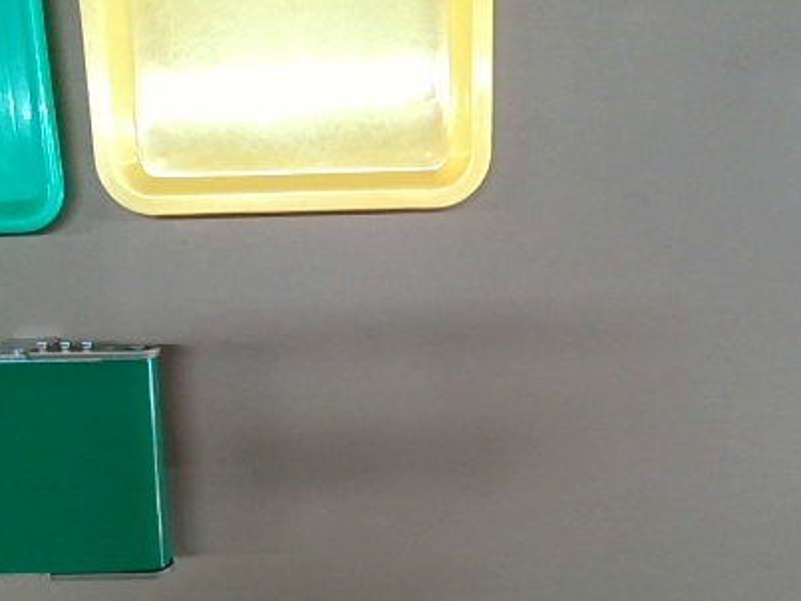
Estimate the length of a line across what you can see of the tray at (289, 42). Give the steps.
Actual span: about 26.3 cm
Edges: (86, 51), (489, 51)
Span in pixels = 489 - 86 = 403 px
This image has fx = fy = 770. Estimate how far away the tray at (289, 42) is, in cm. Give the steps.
Distance from the camera = focal length * actual span / span in pixels = 770 * 26.3 / 403 = 50.3 cm
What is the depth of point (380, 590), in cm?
61.3
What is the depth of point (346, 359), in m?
0.570
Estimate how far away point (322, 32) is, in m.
0.519
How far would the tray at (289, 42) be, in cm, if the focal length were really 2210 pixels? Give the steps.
Distance from the camera = focal length * actual span / span in pixels = 2210 * 26.3 / 403 = 144.2 cm
